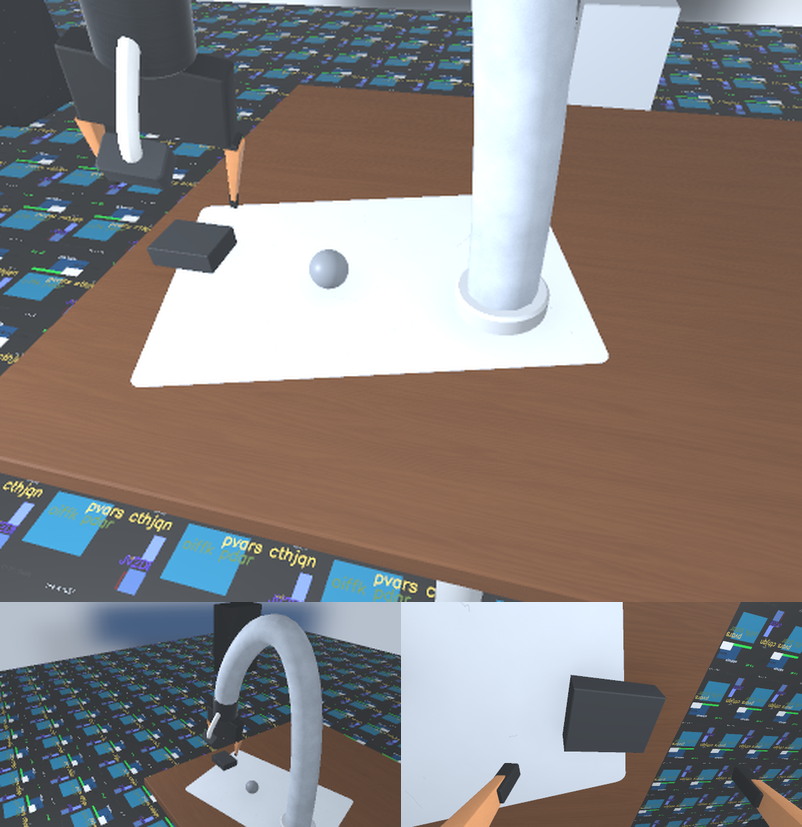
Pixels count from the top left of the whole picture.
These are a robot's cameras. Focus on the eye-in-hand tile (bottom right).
[request] whats the distance gripper tips -> the box
[reply] 6.6 centimeters
